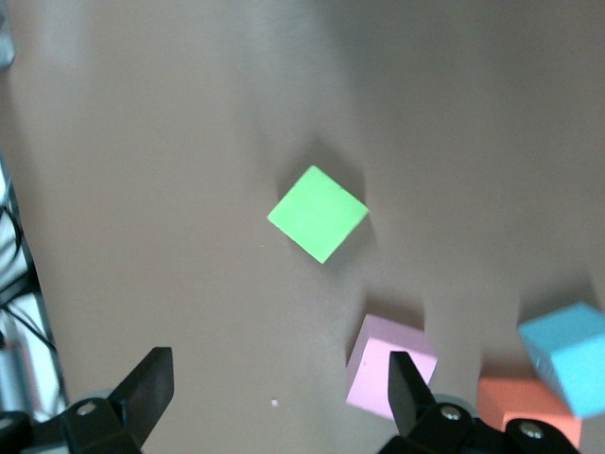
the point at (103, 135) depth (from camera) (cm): 38.3
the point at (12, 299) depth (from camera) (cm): 40.5
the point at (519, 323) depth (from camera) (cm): 35.2
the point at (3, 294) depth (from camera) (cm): 40.3
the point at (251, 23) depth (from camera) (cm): 35.2
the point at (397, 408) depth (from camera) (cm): 13.6
